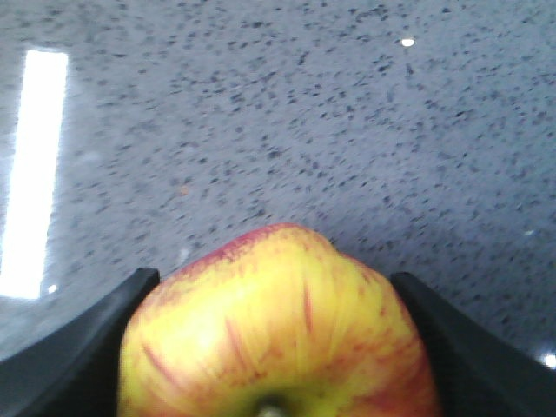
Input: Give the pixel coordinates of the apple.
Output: (278, 334)
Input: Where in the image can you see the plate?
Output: Plate not visible.
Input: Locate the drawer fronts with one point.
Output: Not in view.
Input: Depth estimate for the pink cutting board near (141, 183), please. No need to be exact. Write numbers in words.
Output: No pink cutting board visible.
